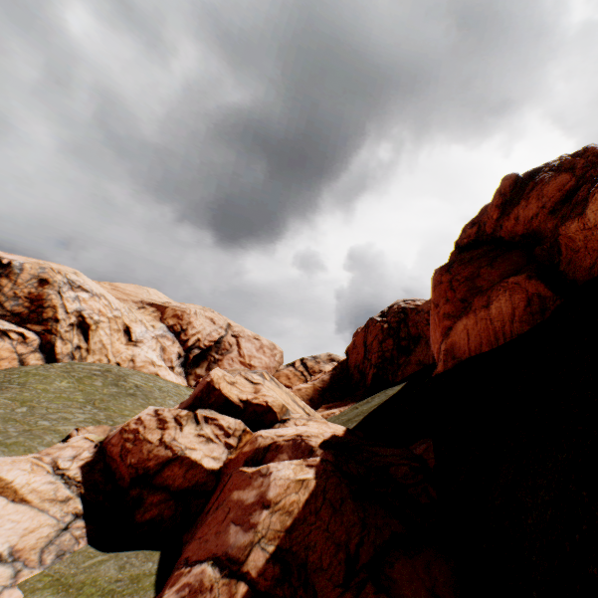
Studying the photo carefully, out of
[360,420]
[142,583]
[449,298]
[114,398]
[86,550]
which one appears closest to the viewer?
[142,583]

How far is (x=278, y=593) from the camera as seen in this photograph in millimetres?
6777

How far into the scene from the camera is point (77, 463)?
1360cm

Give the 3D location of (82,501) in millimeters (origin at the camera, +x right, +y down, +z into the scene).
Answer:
(-8324, 7814, 12338)

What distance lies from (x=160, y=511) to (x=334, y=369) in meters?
30.1

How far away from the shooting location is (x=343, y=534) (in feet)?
25.4

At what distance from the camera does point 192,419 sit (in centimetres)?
1504

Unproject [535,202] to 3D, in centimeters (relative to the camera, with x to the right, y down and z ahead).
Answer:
(1096, -444, 1455)

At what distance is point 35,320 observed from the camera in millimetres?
34751

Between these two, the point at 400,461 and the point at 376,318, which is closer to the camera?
the point at 400,461

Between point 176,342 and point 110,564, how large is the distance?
48.5 m

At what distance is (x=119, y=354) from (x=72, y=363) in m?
9.59

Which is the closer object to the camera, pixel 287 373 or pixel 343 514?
pixel 343 514

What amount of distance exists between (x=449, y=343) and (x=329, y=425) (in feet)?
25.6

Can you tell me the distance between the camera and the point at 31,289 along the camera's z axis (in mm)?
35896

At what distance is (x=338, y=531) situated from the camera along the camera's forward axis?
7.79 meters

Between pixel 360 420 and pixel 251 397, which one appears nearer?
pixel 251 397

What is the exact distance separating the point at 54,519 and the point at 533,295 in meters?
20.4

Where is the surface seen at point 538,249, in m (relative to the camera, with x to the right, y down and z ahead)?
(11.15, -2.29, 14.61)

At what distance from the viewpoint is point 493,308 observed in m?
14.6

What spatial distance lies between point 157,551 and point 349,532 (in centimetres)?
740

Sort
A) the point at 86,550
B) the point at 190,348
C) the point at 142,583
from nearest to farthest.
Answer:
the point at 142,583
the point at 86,550
the point at 190,348

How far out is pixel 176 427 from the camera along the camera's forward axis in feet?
47.3
